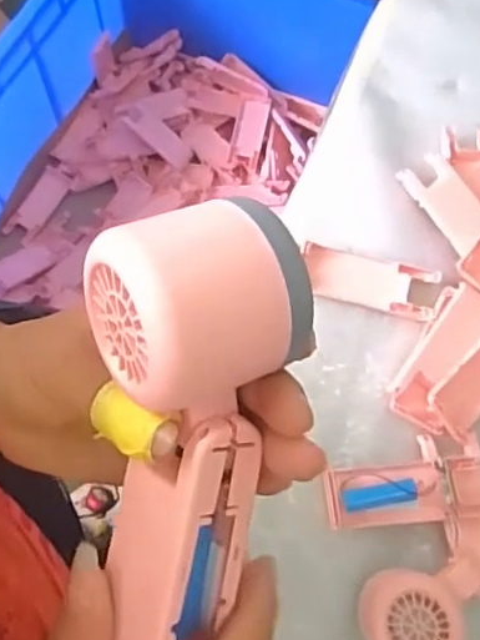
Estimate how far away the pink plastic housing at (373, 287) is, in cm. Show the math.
Opposite edges: (304, 258), (441, 291)
True size ~ 10.9 cm
Size in the image = sqrt((441 - 304)**2 + (291 - 258)**2) = 141 px
Focal length ~ 700 px
Distance = focal length * true size / size in the image = 700 * 10.9 / 141 = 54.1 cm
